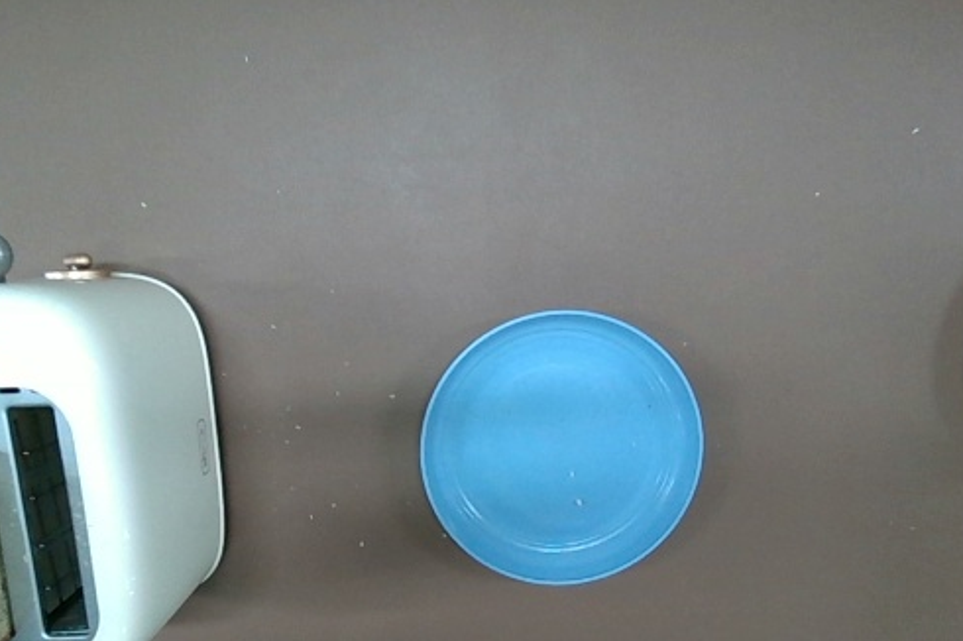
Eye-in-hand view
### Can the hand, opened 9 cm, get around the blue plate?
no

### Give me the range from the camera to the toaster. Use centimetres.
approximately 38.7 cm

